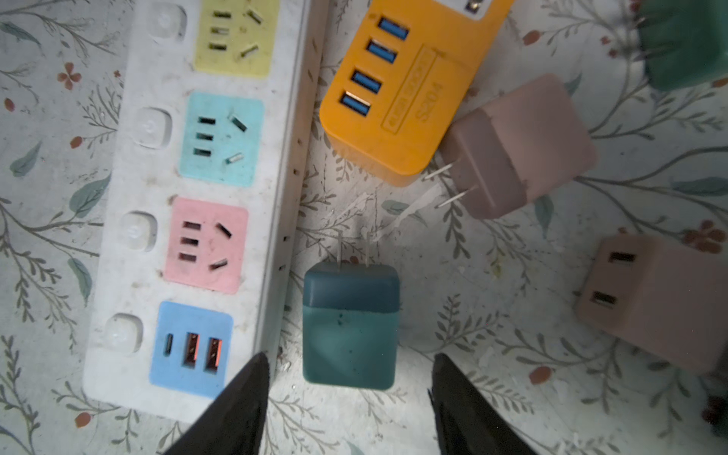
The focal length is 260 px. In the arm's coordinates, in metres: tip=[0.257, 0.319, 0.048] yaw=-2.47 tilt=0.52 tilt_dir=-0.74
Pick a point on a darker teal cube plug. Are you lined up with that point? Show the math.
Darker teal cube plug: pixel (350, 327)
Spot straight below the gripper: (356, 355)
Gap right in the picture ≈ -0.002 m
Gap up in the picture ≈ 0.012 m
Picture right, in the arm's axes = (cos(yaw), sin(yaw)) = (cos(-2.47), sin(-2.47)) = (-0.783, -0.622)
Picture up, in the arm's axes = (-sin(yaw), cos(yaw)) = (0.622, -0.783)
Move = gap right × picture right + gap up × picture up = -0.002 × (-0.783, -0.622) + 0.012 × (0.622, -0.783) = (0.009, -0.008) m
Target = tip + move = (0.257, 0.319) + (0.009, -0.008) = (0.266, 0.311) m
Distance to move = √(0.009² + (-0.008)²) = 0.012 m
Lined up (within 0.02 m)? 0.012 < 0.02, so yes
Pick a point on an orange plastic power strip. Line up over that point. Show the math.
Orange plastic power strip: pixel (393, 99)
Spot straight below the gripper: (356, 355)
Gap right in the picture ≈ 0.015 m
Gap up in the picture ≈ 0.097 m
Picture right, in the arm's axes = (cos(yaw), sin(yaw)) = (cos(-2.47), sin(-2.47)) = (-0.783, -0.622)
Picture up, in the arm's axes = (-sin(yaw), cos(yaw)) = (0.622, -0.783)
Move = gap right × picture right + gap up × picture up = 0.015 × (-0.783, -0.622) + 0.097 × (0.622, -0.783) = (0.049, -0.085) m
Target = tip + move = (0.257, 0.319) + (0.049, -0.085) = (0.306, 0.234) m
Distance to move = √(0.049² + (-0.085)²) = 0.098 m
Lined up already (within 0.02 m)? 0.098 ≥ 0.02, so no
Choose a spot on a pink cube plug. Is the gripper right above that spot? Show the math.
Pink cube plug: pixel (520, 145)
Spot straight below the gripper: (356, 355)
Gap right in the picture ≈ 0.064 m
Gap up in the picture ≈ 0.081 m
Picture right, in the arm's axes = (cos(yaw), sin(yaw)) = (cos(-2.47), sin(-2.47)) = (-0.783, -0.622)
Picture up, in the arm's axes = (-sin(yaw), cos(yaw)) = (0.622, -0.783)
Move = gap right × picture right + gap up × picture up = 0.064 × (-0.783, -0.622) + 0.081 × (0.622, -0.783) = (0.000, -0.103) m
Target = tip + move = (0.257, 0.319) + (0.000, -0.103) = (0.257, 0.216) m
Distance to move = √(0.000² + (-0.103)²) = 0.103 m
Lined up (within 0.02 m)? 0.103 ≥ 0.02, so no
